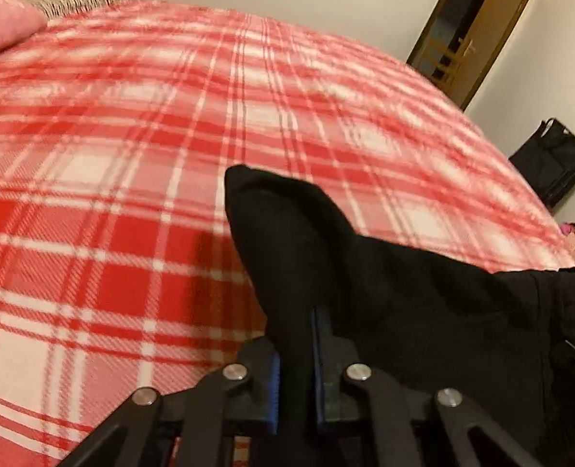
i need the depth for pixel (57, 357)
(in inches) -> 5
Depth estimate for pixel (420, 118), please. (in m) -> 0.58
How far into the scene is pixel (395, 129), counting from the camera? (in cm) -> 47
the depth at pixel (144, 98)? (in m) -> 0.31
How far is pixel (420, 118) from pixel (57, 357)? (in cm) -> 71
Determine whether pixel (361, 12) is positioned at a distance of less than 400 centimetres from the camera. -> Yes
